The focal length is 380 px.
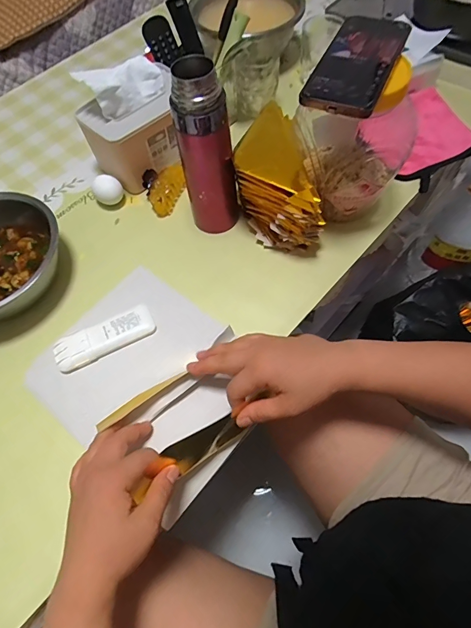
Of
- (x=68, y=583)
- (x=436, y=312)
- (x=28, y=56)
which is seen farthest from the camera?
(x=28, y=56)

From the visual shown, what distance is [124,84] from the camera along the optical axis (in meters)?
0.54

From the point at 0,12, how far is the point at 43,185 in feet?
2.96

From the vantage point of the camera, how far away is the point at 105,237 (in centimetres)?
57.0

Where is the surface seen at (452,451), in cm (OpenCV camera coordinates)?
(27.0, 17.2, 46.7)

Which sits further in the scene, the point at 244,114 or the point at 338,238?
the point at 244,114

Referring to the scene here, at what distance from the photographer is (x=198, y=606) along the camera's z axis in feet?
1.33

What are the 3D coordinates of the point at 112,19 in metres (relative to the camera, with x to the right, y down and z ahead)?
(-0.402, -0.963, 1.229)

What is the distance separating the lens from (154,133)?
1.809 ft

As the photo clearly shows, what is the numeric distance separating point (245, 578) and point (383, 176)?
55.7 cm

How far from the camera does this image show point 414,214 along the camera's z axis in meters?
0.94

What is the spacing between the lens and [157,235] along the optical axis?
0.57 m

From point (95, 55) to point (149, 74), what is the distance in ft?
1.21

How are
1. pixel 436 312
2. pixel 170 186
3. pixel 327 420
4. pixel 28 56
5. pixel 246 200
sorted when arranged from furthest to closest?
pixel 28 56
pixel 436 312
pixel 170 186
pixel 246 200
pixel 327 420

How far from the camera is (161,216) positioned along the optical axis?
58.2 centimetres

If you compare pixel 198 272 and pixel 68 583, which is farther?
pixel 198 272

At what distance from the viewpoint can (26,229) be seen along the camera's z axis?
0.56 metres

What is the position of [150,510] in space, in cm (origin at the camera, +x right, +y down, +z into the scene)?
(-7.1, 16.4, 31.3)

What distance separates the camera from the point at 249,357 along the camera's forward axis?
375 mm

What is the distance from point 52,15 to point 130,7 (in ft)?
0.92

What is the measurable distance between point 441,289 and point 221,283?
543 millimetres

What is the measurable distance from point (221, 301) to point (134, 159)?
25.0 centimetres

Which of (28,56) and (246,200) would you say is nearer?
(246,200)
